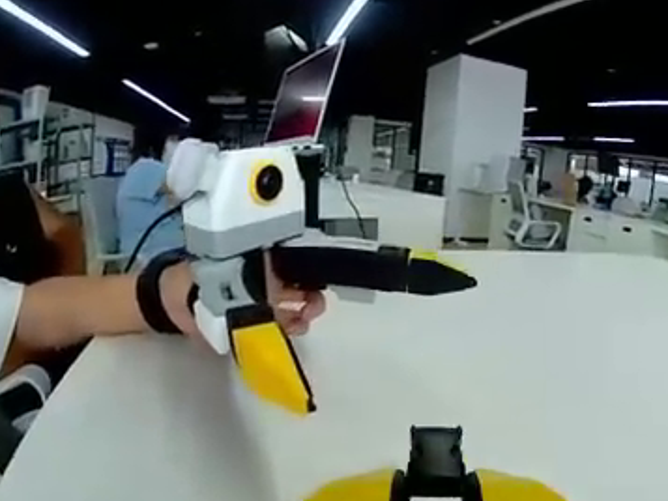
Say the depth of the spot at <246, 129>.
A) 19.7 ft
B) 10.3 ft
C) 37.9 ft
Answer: A
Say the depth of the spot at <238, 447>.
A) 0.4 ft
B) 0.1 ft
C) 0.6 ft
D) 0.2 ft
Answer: C
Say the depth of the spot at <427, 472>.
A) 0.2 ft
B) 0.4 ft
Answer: B
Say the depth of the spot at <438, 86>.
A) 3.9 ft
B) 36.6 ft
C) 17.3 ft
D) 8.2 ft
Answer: C
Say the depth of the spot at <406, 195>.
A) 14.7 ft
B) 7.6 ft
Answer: B
